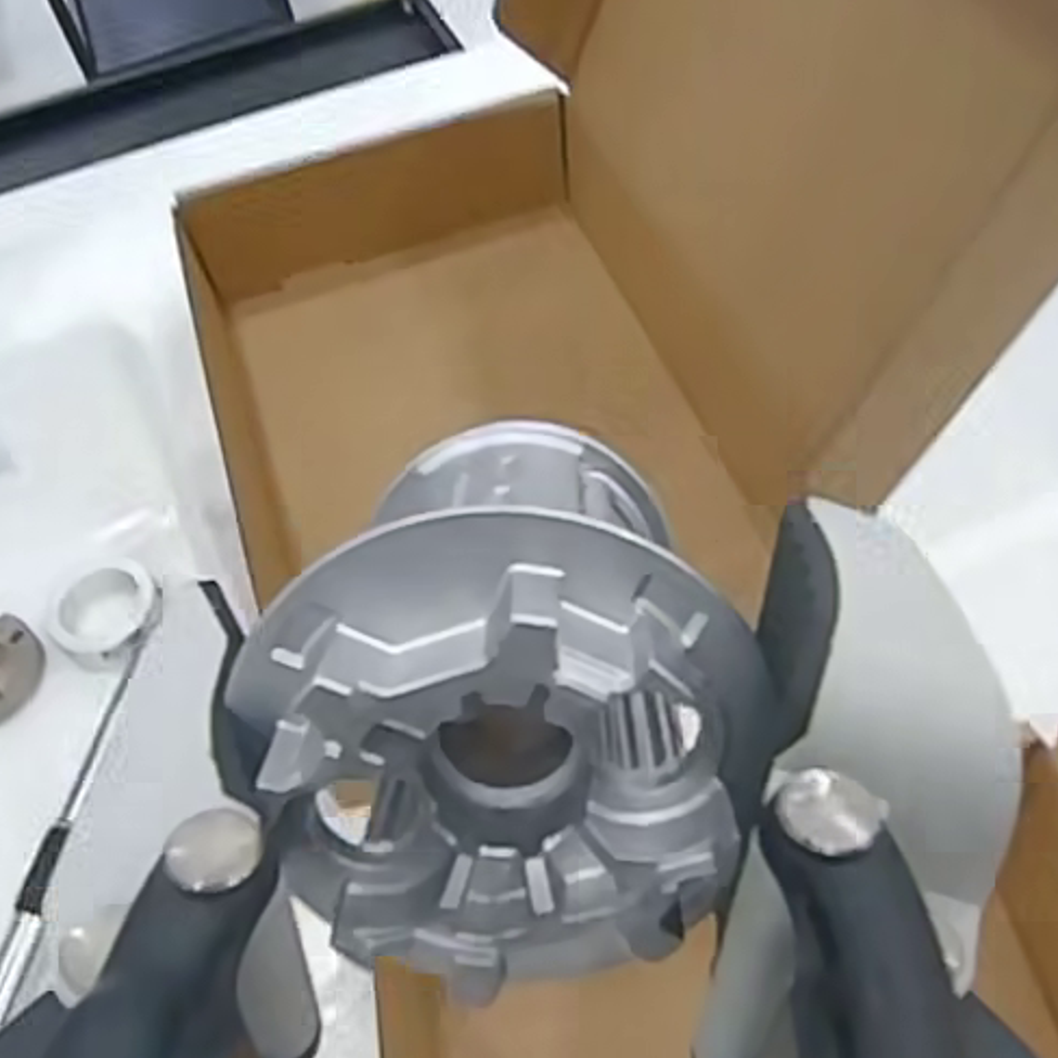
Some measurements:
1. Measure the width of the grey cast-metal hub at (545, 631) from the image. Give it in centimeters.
5
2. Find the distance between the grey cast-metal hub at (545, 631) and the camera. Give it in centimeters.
10
